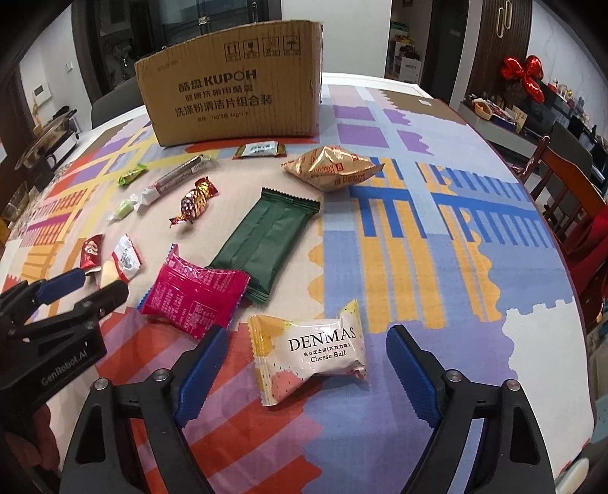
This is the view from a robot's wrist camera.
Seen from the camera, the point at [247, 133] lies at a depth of 263 mm.
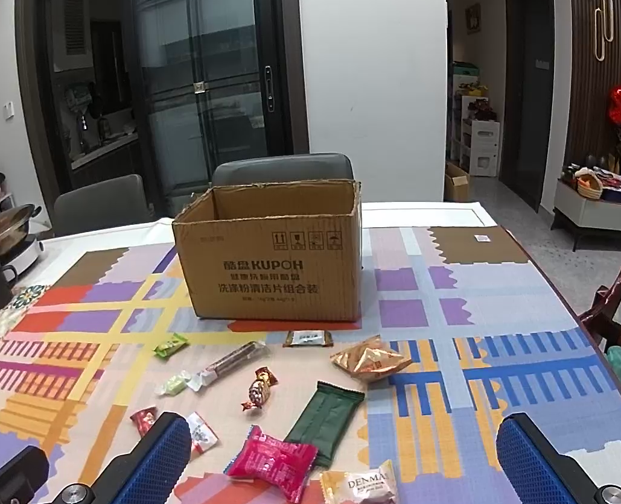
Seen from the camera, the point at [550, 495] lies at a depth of 60 mm.
